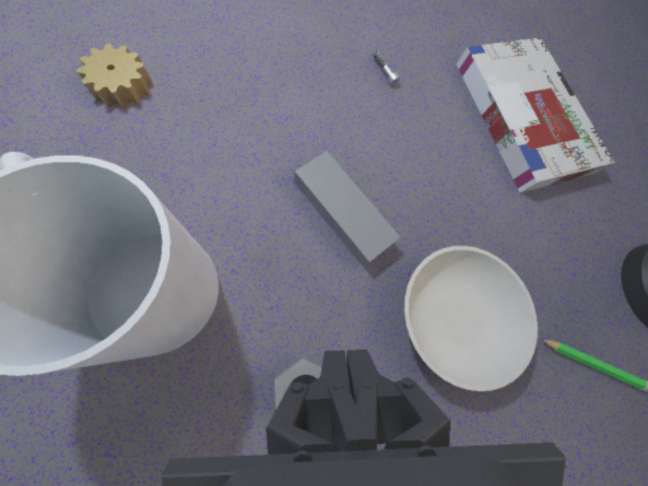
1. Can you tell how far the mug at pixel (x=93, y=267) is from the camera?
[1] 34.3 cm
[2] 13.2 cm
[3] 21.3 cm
[3]
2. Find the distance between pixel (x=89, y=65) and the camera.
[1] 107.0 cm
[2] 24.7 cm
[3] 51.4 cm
[2]
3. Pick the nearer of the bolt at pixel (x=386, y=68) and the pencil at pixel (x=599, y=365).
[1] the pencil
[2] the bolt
[1]
